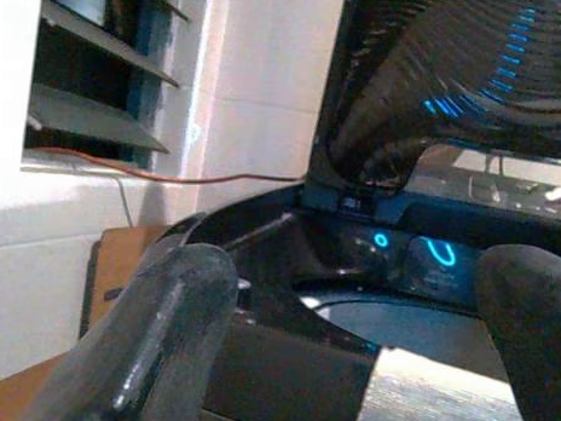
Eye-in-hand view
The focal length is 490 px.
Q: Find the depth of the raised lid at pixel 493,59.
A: 22 inches or so.
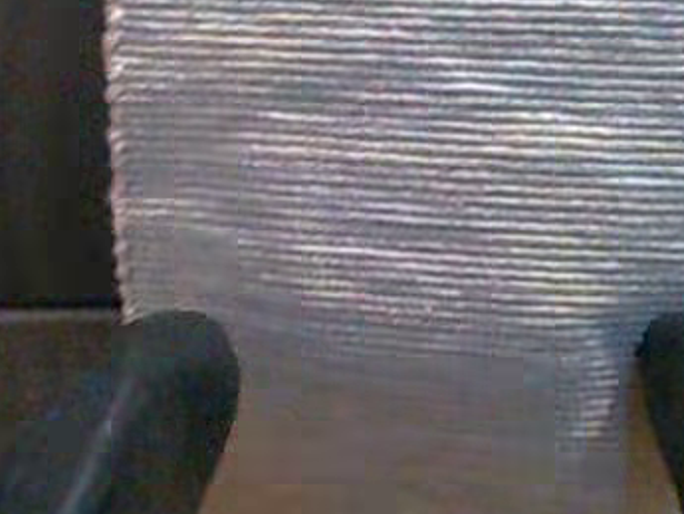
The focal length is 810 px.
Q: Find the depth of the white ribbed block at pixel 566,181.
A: 4 inches or so.
